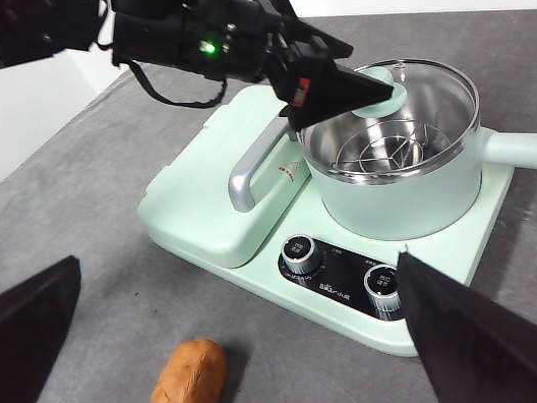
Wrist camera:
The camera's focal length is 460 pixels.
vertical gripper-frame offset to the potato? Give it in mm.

down by 251

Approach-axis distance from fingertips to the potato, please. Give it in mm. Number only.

208

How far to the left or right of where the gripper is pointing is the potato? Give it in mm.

left by 39

